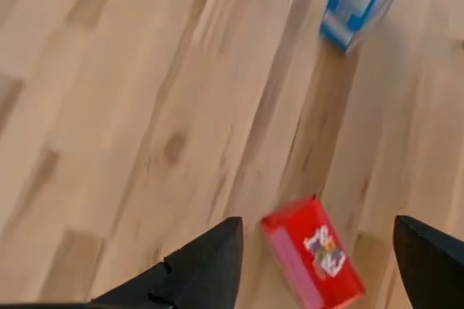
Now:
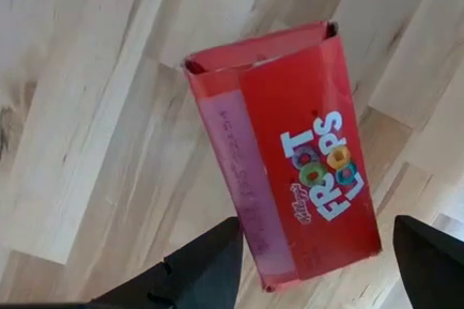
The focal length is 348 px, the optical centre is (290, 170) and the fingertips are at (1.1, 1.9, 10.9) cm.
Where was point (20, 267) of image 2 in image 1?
out of view
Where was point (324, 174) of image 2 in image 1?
[325, 254]
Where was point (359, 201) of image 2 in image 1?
[346, 265]
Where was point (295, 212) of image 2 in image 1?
[317, 275]
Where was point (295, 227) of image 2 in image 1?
[319, 282]
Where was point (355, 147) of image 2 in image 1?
[337, 240]
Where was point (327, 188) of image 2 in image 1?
[329, 260]
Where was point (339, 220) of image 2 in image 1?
[338, 276]
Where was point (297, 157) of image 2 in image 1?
[312, 249]
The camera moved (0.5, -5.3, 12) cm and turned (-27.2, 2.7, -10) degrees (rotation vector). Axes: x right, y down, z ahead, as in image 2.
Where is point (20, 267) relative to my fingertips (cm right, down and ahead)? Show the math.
Match in image 1: out of view, so can't triangulate
Depth ≈ 21.9 cm
Right of the camera ≈ -17.2 cm
Down from the camera ≈ 6.2 cm
Offset = (right, down, depth) - fingertips = (-17.2, 6.2, 21.9) - (1.1, 1.9, 10.9) = (-18.3, 4.3, 11.0) cm
Would closing now pinch that exact spot? no
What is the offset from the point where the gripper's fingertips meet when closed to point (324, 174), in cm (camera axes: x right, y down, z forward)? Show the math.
Match in image 1: (325, 254)
Lens distortion: small
Without the rotation = (325, 254) rotated by (27.2, -2.7, 10) degrees = (308, 90)
Shift in y = 90 - 174 = -84 px
Pixels from centre = 90 - 170 = -80 px
Depth = (focal length · move down - pixels from centre · move ahead) / shift = (348 · (-5.3) - (-80) · 12) / (-84) = (-1844.4 - (-960)) / (-84) = -884.4 / (-84) = 10.5 cm
Right of the camera = (x - centre x) · depth / focal length = (324 - 290) · 10.5 / 348 = 1.0 cm
Down from the camera = (y - centre y) · depth / focal length = (174 - 170) · 10.5 / 348 = 0.1 cm
Offset = (right, down, depth) - fingertips = (1.0, 0.1, 10.5) - (1.1, 1.9, 10.9) = (-0.1, -1.8, -0.4) cm
Would closing now pinch that exact spot? maybe
